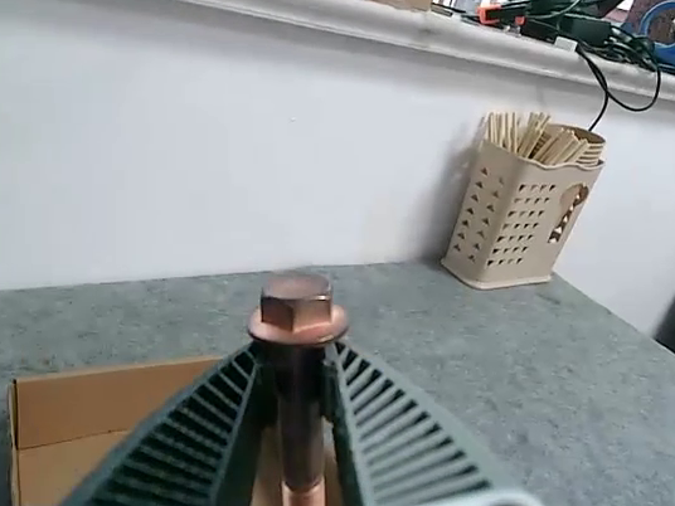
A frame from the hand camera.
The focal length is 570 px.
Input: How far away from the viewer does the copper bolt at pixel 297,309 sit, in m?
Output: 0.113 m
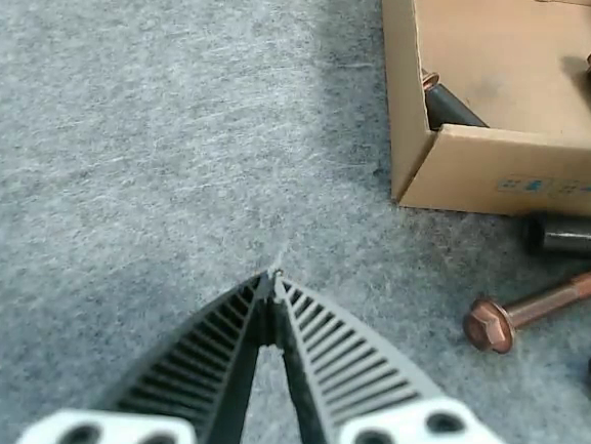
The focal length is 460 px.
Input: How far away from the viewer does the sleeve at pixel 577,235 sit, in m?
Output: 0.184 m
